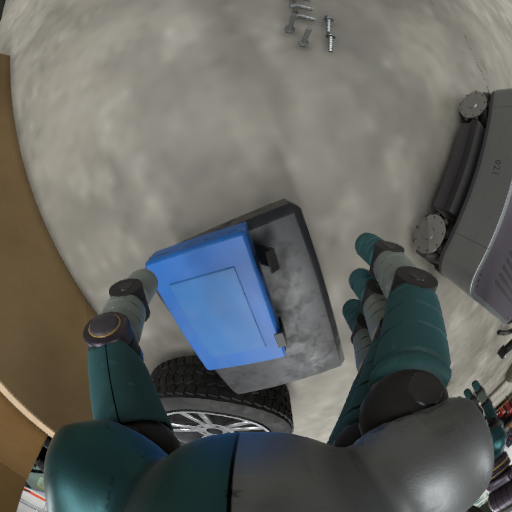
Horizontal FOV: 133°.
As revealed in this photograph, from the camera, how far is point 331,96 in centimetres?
42.4

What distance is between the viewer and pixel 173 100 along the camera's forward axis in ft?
1.394

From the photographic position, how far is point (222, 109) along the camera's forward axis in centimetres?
44.1

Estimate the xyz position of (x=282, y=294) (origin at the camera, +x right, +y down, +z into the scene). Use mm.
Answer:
(49, 71, 400)

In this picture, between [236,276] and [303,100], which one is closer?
[236,276]

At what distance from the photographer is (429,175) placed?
0.490 meters

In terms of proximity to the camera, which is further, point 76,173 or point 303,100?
point 76,173

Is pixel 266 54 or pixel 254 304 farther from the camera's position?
pixel 266 54

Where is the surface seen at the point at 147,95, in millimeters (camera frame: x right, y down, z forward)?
(-279, -412, 413)

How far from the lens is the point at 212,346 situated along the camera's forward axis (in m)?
0.375

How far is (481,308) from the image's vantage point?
713 millimetres

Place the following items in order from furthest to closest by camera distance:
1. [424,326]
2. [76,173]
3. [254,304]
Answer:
[76,173], [254,304], [424,326]

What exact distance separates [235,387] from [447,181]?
0.835m

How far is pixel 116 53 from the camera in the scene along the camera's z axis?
343mm

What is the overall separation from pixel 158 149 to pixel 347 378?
1.094 m

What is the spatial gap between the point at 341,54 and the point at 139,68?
53.2 cm

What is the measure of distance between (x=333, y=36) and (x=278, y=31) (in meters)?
0.141

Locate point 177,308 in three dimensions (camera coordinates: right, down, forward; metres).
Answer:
(-0.131, 0.088, 0.346)

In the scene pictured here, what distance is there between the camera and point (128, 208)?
0.529m

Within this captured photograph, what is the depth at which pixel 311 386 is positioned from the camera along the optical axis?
82.5 cm

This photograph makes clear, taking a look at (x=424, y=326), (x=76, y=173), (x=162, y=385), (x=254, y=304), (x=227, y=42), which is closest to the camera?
(x=424, y=326)

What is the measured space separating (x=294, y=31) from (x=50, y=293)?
1049mm
